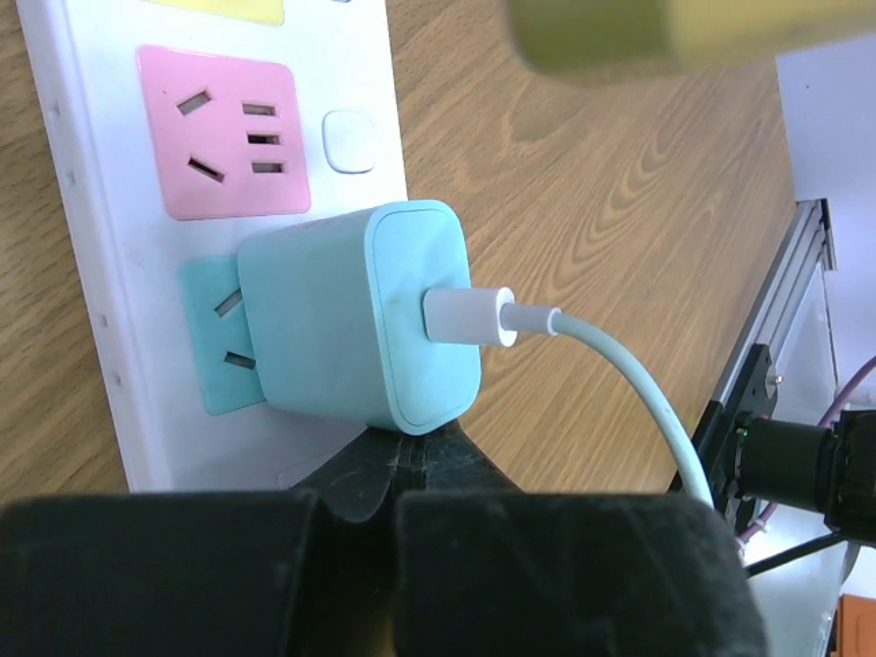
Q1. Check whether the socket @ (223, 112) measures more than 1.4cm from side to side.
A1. Yes

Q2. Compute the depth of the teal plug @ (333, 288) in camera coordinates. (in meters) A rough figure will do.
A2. 0.10m

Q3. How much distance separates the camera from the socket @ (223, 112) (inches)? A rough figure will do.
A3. 4in

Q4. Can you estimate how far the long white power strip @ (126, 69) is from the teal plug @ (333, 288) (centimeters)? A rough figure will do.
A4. 6cm

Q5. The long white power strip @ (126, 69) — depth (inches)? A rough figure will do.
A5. 4in

